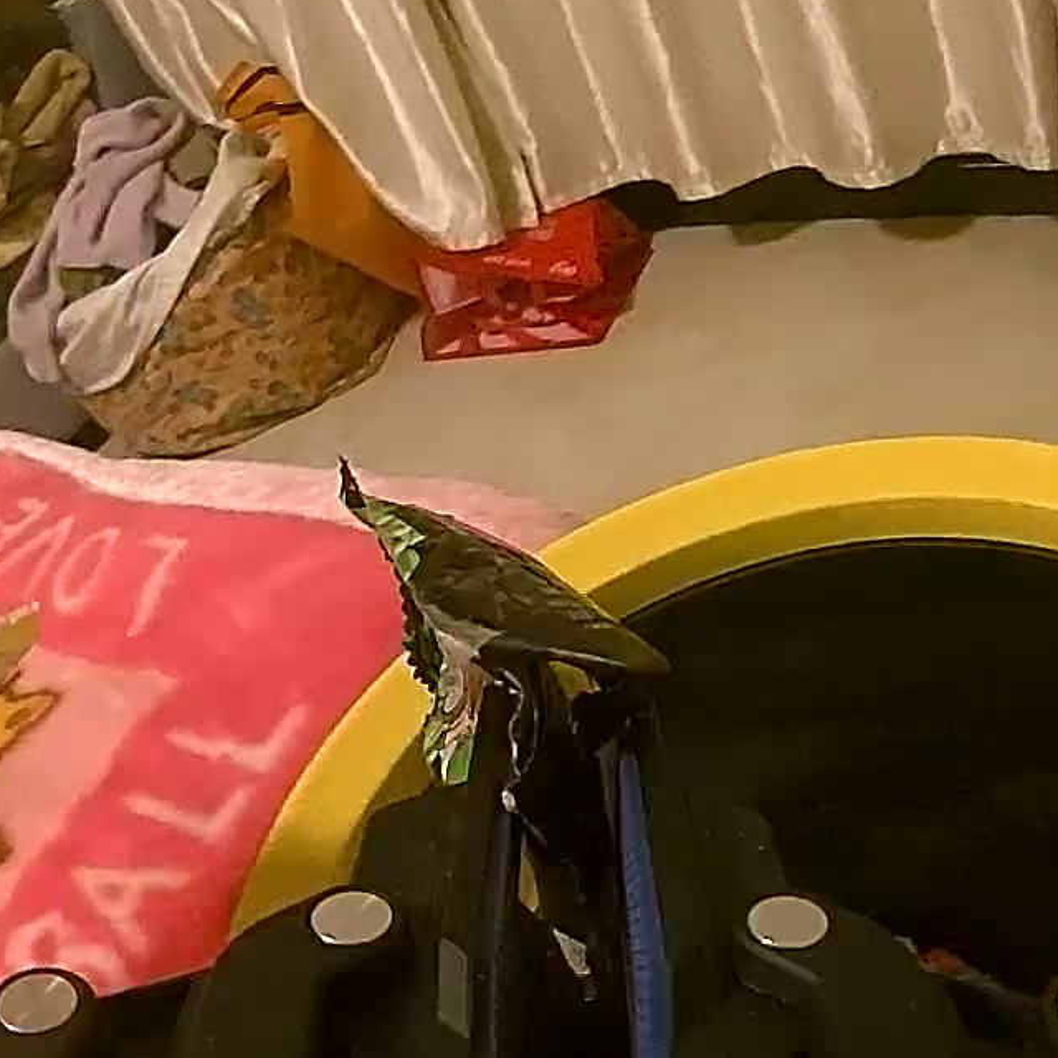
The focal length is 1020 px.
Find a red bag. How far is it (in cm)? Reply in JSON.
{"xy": [551, 283], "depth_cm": 150.2}
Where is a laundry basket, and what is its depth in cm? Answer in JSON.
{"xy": [1047, 710], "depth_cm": 24.7}
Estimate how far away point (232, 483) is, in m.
0.433
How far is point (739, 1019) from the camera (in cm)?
7.0
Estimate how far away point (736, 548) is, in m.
0.273
